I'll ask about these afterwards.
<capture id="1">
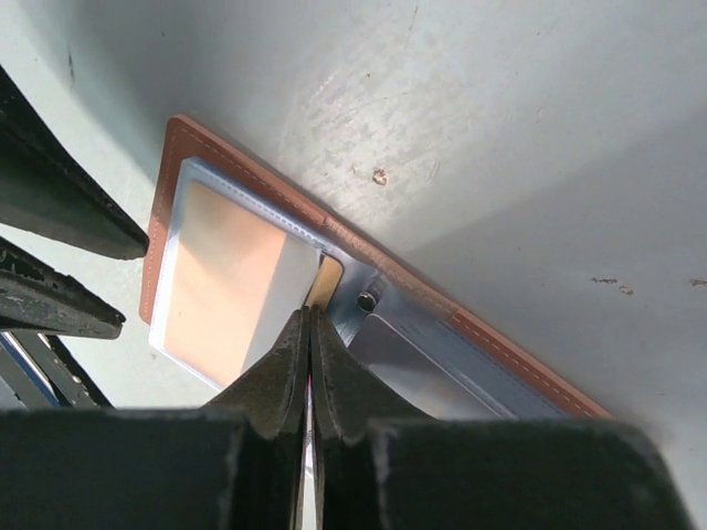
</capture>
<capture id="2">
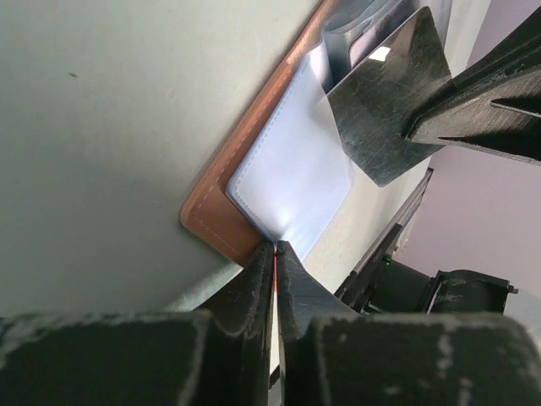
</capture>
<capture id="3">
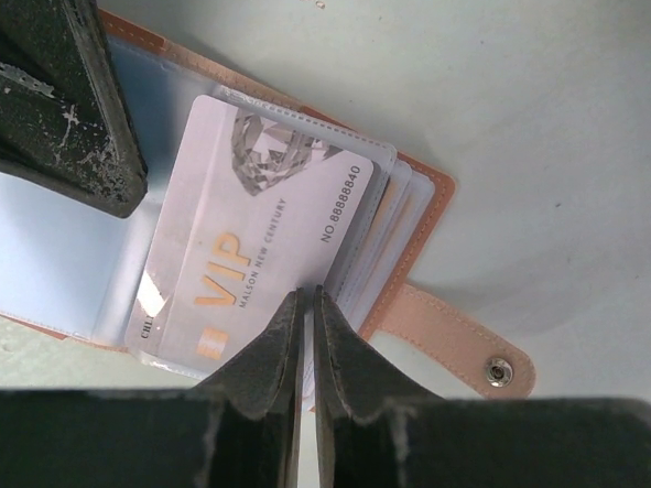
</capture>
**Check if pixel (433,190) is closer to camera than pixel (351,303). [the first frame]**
Yes

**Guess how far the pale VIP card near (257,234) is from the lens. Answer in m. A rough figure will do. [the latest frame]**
0.14 meters, roughly.

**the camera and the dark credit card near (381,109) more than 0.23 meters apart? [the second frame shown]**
No

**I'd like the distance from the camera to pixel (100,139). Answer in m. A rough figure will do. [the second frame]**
0.07 meters from the camera.

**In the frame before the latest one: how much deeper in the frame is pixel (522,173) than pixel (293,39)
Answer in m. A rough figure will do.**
0.48 meters farther.

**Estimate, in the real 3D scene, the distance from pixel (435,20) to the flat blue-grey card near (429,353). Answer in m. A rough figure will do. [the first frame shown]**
~0.08 meters

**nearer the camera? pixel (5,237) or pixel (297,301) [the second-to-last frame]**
It's pixel (5,237).

